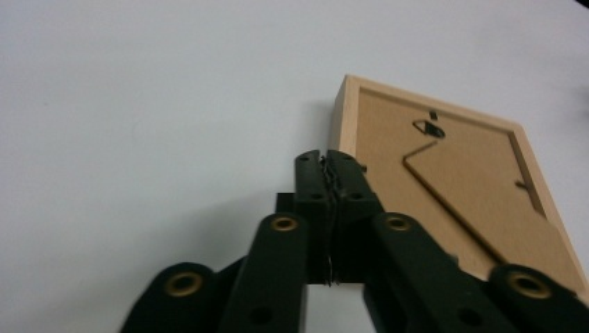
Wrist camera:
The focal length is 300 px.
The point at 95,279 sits 4.9 inches from the camera.
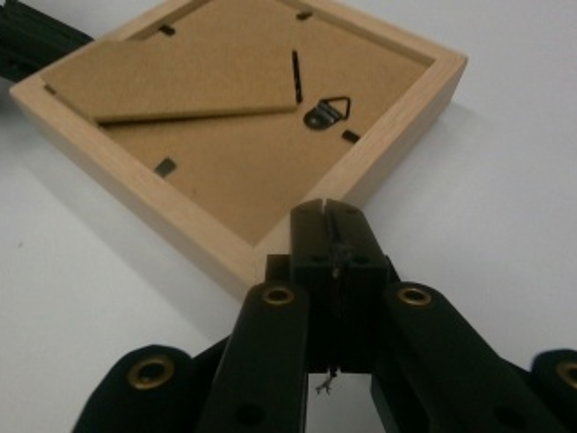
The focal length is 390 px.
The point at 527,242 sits 5.5 inches from the camera.
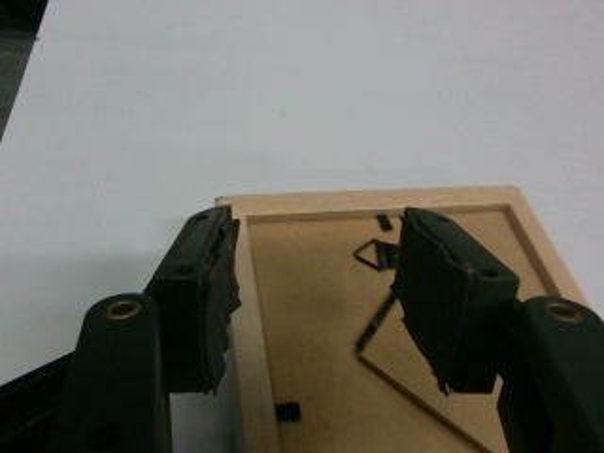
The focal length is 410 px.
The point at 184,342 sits 2.9 inches from the camera.
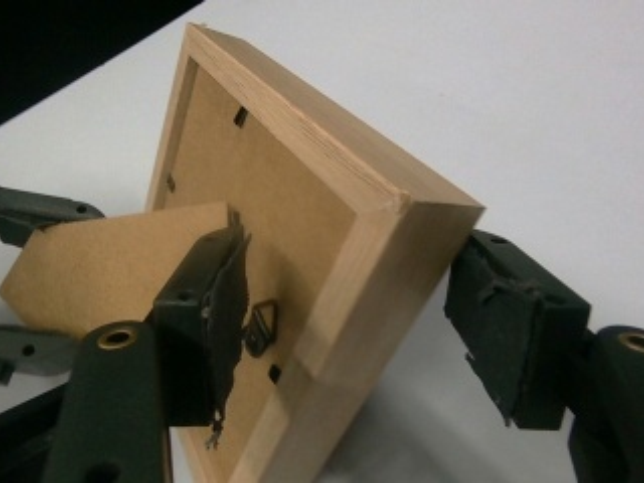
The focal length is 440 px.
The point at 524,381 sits 2.9 inches from the camera.
